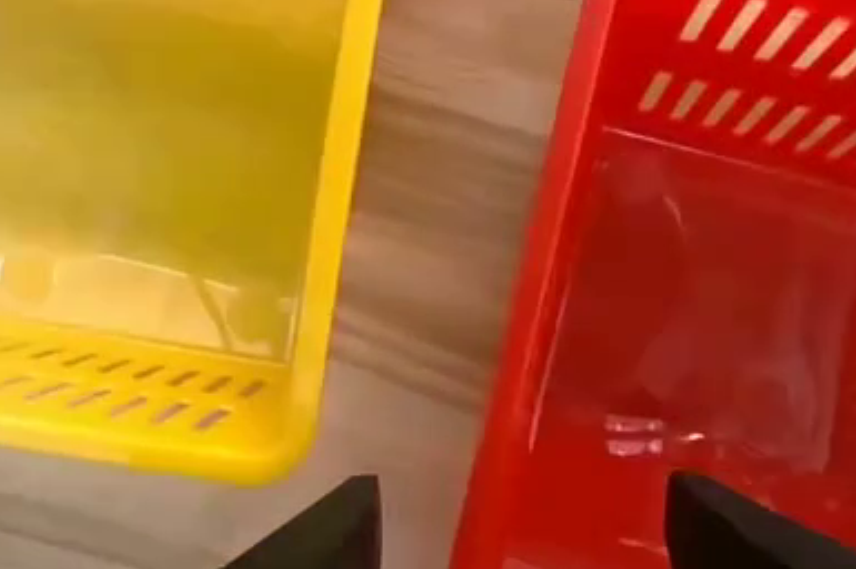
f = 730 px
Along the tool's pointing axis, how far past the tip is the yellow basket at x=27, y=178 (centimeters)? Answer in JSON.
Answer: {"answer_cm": 7.9}
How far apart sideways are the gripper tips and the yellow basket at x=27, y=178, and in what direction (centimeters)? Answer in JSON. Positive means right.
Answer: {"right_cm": -11.3}
